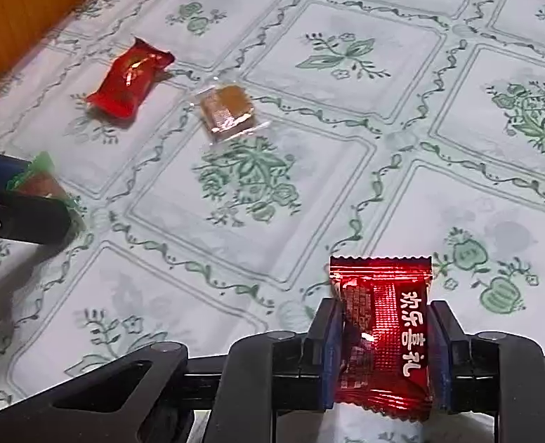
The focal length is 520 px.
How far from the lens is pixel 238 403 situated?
76 mm

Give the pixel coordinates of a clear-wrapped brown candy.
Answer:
[227, 113]

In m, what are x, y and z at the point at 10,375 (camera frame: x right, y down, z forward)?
(-0.107, 0.061, 0.185)

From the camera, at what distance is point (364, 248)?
0.619 ft

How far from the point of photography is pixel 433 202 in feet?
0.639

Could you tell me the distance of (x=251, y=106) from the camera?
0.749 feet

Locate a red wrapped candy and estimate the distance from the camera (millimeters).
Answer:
(130, 83), 249 millimeters

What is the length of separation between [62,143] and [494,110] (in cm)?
21.1

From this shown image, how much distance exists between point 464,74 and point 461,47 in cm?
2.2

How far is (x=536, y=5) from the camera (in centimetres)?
25.6

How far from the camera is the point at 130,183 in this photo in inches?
8.97

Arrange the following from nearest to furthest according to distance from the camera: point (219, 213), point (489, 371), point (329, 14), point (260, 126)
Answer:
point (489, 371), point (219, 213), point (260, 126), point (329, 14)

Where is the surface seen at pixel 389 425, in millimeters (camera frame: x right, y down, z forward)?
(32, 61, 144)

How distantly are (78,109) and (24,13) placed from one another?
0.094m

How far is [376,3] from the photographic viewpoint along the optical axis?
27.4cm

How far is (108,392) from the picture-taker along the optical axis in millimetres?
85

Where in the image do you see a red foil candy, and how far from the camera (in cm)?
(383,333), 13.6 cm

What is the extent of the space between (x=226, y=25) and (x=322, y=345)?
23.0 cm

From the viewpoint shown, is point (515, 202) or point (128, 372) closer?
point (128, 372)
